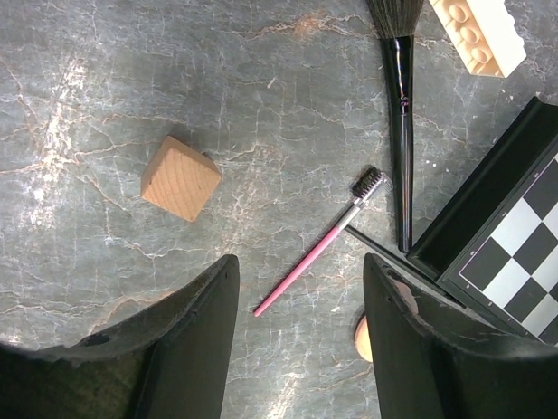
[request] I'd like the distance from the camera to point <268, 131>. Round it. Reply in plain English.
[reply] Roughly 23cm from the viewpoint.
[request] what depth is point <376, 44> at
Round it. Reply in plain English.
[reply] That's 23cm.
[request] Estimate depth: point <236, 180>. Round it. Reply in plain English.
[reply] About 24cm.
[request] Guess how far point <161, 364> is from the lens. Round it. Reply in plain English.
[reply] About 7cm.
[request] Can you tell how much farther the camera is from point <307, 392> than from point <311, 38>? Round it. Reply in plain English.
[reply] Close to 10cm.
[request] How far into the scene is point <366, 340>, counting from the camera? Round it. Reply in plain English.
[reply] The camera is 31cm from point <366, 340>.
